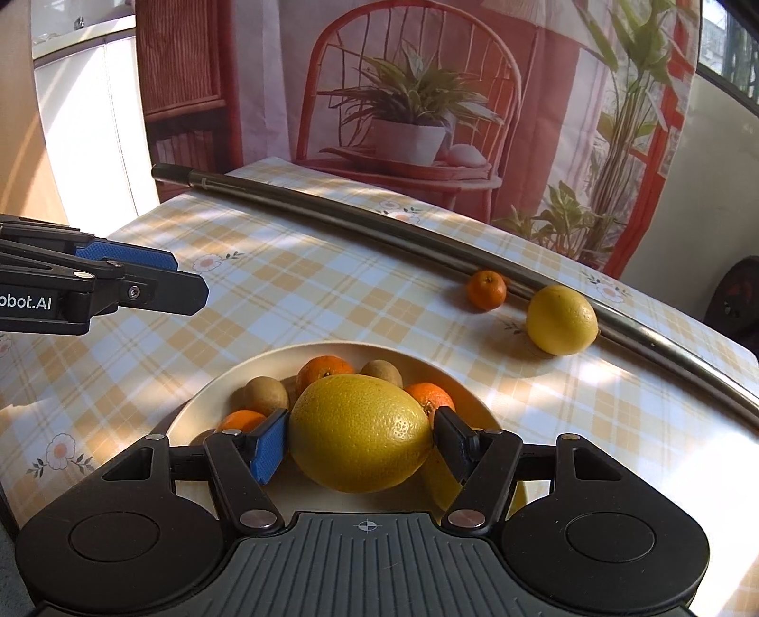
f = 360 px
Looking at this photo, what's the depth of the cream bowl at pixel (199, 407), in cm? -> 18.6 cm
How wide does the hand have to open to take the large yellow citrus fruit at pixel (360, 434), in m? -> 0.053 m
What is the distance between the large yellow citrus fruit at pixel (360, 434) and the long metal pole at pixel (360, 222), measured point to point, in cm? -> 28.0 cm
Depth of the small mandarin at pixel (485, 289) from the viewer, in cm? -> 28.3 cm
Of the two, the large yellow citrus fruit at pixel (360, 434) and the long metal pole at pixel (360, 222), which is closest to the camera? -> the large yellow citrus fruit
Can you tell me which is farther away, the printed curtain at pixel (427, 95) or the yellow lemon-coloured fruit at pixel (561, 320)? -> the printed curtain
